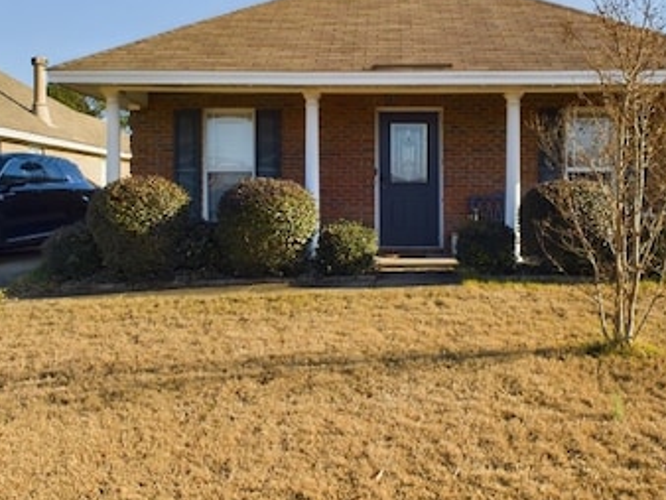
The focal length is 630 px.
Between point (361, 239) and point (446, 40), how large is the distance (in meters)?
3.78

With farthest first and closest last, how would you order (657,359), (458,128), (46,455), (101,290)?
1. (458,128)
2. (101,290)
3. (657,359)
4. (46,455)

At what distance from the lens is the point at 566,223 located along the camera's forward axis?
7921 mm

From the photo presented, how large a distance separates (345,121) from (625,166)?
19.5 ft

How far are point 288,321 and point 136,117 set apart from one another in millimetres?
6143

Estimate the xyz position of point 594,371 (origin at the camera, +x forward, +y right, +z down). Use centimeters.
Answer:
(488, 201, 92)

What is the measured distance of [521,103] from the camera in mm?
10037

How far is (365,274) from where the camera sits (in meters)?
8.64

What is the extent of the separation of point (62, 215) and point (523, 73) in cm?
857

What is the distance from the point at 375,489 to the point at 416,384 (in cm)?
141

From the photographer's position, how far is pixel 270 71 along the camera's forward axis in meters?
9.07

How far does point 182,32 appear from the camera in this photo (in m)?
10.5

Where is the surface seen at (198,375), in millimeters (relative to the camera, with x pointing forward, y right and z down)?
(5122, -1021, 935)

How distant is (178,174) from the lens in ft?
35.5

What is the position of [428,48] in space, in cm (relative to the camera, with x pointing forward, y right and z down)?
(963, 152, -320)

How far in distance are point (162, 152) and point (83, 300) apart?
12.6 feet

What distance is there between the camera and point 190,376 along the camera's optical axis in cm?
509

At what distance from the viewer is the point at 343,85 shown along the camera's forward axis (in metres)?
9.08

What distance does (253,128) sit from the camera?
423 inches

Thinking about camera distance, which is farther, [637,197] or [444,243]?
[444,243]

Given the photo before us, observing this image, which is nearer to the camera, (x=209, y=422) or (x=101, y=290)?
(x=209, y=422)

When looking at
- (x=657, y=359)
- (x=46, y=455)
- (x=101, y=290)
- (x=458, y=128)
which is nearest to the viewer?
(x=46, y=455)
